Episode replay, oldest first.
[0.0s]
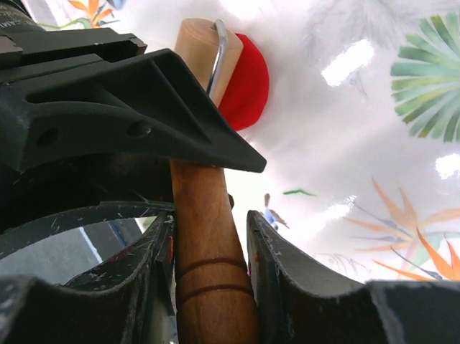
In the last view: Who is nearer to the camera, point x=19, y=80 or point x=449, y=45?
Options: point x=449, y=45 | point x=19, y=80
point x=19, y=80
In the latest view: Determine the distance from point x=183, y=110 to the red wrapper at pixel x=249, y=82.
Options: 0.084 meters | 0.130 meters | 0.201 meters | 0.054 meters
0.084 meters
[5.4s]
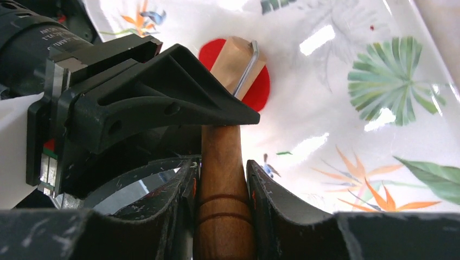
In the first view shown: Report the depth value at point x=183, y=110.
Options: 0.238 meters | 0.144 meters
0.144 meters
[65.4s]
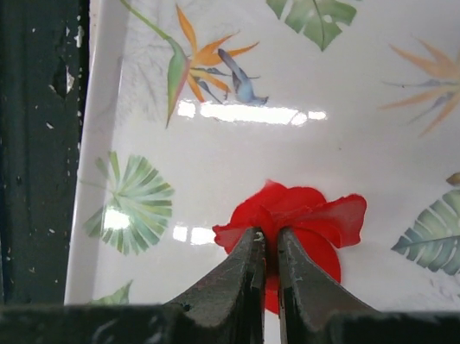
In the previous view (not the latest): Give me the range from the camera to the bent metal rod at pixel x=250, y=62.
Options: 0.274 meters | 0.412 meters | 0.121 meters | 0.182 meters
0.182 meters
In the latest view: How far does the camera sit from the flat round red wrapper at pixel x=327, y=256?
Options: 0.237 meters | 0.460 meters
0.237 meters
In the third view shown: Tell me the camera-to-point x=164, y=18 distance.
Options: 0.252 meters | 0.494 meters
0.252 meters
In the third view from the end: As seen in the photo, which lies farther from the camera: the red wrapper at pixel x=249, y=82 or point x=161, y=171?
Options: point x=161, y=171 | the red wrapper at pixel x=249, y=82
the red wrapper at pixel x=249, y=82
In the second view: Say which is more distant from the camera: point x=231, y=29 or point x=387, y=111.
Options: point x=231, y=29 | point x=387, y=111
point x=231, y=29
